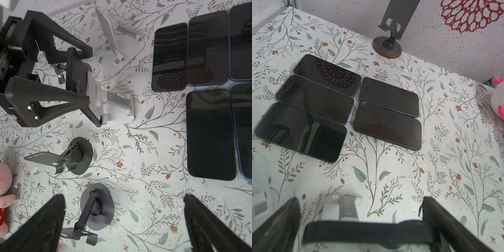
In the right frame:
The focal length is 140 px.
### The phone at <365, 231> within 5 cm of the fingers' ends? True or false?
True

